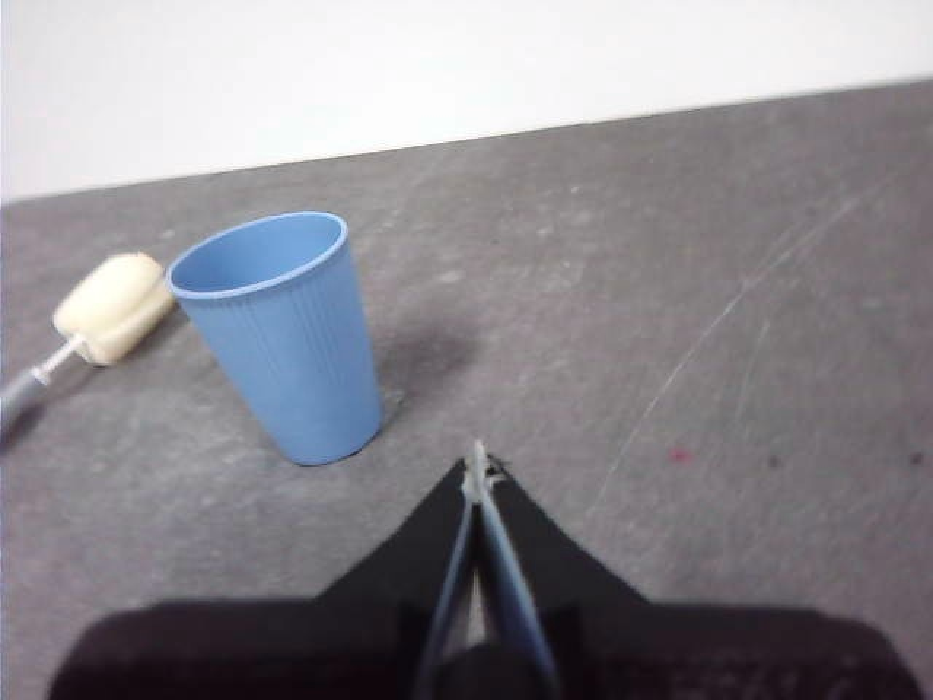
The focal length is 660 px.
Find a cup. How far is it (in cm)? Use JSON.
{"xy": [267, 290], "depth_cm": 26.3}
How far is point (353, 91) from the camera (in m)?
0.748
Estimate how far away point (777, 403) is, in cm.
30.2
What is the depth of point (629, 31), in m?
0.656
